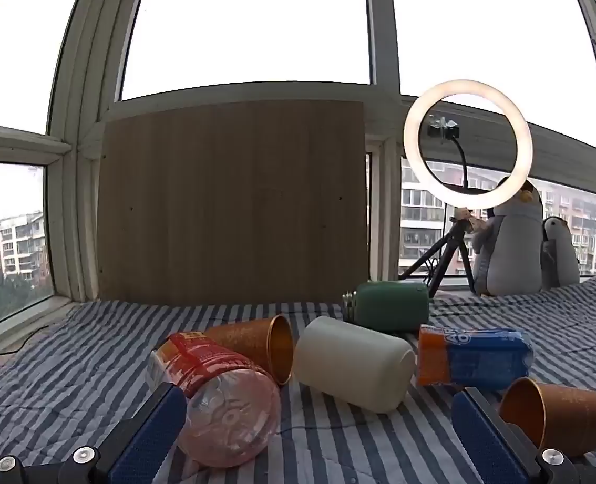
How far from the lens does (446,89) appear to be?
0.507 m

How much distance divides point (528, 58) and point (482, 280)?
2.330 ft

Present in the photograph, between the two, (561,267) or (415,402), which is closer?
(415,402)

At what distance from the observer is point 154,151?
59.5 centimetres

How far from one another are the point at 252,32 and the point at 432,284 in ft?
2.222

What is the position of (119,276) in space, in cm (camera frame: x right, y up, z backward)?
(-36.7, -5.8, -59.1)

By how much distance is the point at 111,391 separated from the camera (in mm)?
276

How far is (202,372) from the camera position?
18.7 centimetres

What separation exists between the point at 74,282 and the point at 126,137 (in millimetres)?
349

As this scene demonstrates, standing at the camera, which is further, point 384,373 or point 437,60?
point 437,60

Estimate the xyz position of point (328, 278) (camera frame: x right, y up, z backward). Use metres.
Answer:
(0.056, -0.067, -0.598)

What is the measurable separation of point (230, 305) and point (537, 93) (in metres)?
0.994

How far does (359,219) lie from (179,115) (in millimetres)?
420

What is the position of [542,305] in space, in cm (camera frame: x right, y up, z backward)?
(49.2, -11.0, -50.9)

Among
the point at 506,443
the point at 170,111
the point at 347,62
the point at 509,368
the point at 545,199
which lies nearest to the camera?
the point at 506,443

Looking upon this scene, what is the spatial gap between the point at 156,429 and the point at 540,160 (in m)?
0.925

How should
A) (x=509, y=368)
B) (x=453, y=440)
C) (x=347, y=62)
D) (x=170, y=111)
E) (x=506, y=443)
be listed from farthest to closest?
(x=347, y=62), (x=170, y=111), (x=509, y=368), (x=453, y=440), (x=506, y=443)

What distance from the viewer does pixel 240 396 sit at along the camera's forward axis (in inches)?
7.67

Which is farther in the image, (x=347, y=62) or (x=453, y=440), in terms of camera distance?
(x=347, y=62)

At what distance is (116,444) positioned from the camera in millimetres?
63

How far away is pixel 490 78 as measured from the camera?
67.8 centimetres

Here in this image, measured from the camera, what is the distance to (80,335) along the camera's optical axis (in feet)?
1.372

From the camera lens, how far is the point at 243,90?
626 millimetres
